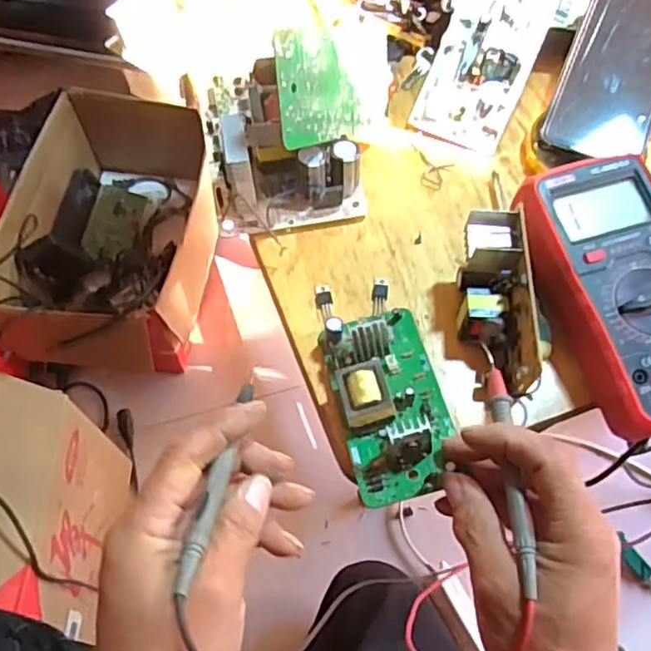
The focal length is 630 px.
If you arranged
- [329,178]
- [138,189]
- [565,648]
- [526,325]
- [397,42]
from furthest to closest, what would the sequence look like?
[138,189] → [397,42] → [329,178] → [526,325] → [565,648]

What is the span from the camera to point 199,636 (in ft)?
0.843

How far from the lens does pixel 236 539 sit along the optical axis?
29.0 centimetres

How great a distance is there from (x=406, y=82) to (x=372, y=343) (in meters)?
0.255

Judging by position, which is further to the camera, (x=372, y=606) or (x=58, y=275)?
(x=58, y=275)

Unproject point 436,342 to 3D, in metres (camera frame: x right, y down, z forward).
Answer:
(0.075, 0.012, 0.424)

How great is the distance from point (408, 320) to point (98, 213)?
804 millimetres

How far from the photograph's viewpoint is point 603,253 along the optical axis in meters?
0.394

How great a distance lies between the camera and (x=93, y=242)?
1068 mm

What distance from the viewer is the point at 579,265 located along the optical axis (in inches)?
15.59

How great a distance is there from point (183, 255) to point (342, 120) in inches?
19.42

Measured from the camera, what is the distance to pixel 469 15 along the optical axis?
0.513 m

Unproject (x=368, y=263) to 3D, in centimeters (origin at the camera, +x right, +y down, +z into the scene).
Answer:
(3.1, -4.3, 45.5)

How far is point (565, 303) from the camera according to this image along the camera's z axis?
40.1 centimetres

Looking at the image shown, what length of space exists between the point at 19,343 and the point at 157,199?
362 millimetres

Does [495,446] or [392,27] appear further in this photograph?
[392,27]

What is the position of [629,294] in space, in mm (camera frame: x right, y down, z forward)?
(188, -19, 388)

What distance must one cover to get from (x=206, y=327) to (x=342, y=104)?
2.132ft

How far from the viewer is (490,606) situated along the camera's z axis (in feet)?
0.977

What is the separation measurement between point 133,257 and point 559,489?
2.816 ft

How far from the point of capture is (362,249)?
1.508ft

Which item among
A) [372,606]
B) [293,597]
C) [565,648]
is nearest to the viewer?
[565,648]
